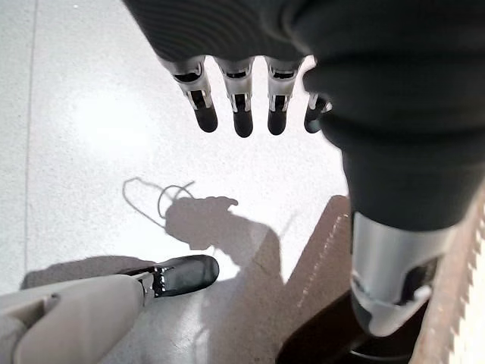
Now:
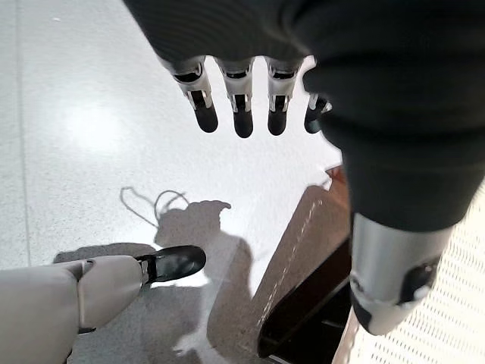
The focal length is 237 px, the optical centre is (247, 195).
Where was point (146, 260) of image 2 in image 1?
[152, 273]
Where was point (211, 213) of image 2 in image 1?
[225, 221]
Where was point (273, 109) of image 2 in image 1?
on the gripper
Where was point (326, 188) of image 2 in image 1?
hidden
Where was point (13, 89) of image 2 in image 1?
[23, 77]
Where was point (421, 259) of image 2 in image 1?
on the gripper
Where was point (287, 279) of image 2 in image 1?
[308, 301]
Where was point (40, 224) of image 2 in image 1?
[40, 224]
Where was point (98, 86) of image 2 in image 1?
[113, 78]
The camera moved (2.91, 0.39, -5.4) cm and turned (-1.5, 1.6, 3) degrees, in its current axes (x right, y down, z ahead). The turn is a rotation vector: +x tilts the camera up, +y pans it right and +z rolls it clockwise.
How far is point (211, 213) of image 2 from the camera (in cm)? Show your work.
In image 1: (225, 221)
Lens distortion: small
Corrected for the turn = (225, 221) rotated by (1.5, -1.6, -3) degrees = (220, 216)
Parallax in x = 220 - 211 = 9 px, too small to triangulate
Depth: about 57.0 cm
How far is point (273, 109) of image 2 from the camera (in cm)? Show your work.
In image 1: it moves with the camera, so can't triangulate
Depth: about 17.9 cm
